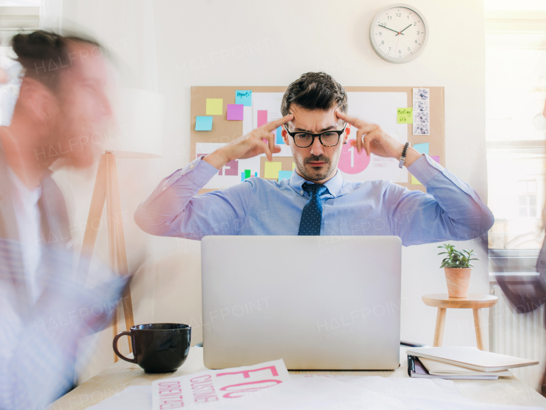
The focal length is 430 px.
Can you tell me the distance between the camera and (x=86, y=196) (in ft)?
2.10

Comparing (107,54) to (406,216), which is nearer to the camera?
(107,54)

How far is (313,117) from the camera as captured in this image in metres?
1.63

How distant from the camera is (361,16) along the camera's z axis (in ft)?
8.49

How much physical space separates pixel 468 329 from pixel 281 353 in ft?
6.89

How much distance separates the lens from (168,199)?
1584mm

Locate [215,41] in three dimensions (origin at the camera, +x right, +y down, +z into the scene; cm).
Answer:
(-35, -100, 265)

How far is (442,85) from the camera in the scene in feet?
8.32

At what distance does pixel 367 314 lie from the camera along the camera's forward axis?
0.74 meters

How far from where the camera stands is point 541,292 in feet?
1.06

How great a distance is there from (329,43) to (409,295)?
1.61 meters

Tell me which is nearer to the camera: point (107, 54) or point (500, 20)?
point (500, 20)

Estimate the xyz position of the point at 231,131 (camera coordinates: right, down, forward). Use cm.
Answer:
(-25, -45, 262)

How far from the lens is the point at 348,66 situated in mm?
2587

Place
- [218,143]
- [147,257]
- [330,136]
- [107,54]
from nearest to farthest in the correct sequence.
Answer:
[107,54] → [147,257] → [330,136] → [218,143]

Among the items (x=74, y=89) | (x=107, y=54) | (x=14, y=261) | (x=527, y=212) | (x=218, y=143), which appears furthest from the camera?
(x=218, y=143)

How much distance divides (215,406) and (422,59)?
8.23ft

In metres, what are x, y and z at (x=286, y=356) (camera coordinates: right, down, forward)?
(0.03, 0.27, 0.76)

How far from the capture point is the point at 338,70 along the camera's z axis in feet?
8.49

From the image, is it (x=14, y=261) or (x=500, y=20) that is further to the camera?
(x=14, y=261)

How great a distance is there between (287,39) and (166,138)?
37.6 inches

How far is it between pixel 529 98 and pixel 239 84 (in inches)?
95.7

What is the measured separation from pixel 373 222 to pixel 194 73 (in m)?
1.58
